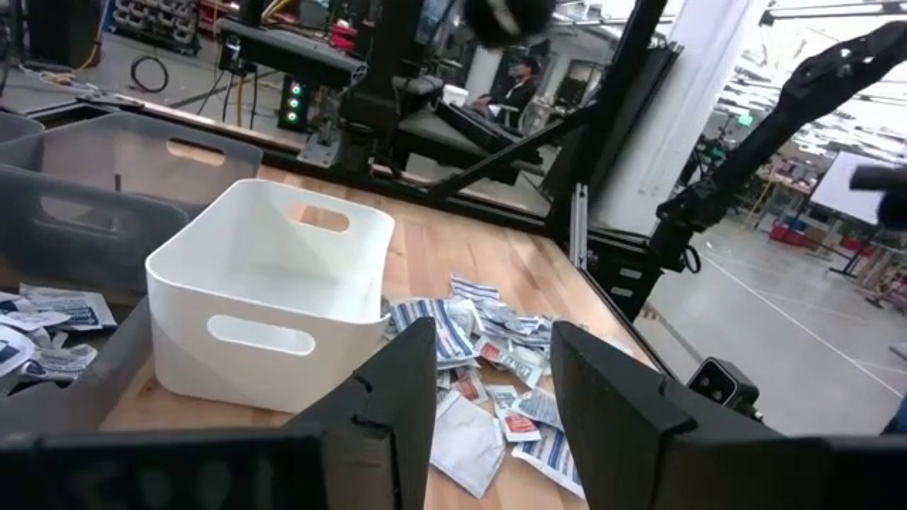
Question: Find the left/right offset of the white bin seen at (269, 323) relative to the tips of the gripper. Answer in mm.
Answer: left by 115 mm

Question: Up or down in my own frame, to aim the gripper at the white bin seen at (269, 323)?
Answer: down

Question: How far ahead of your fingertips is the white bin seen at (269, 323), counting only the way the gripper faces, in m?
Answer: 0.130 m

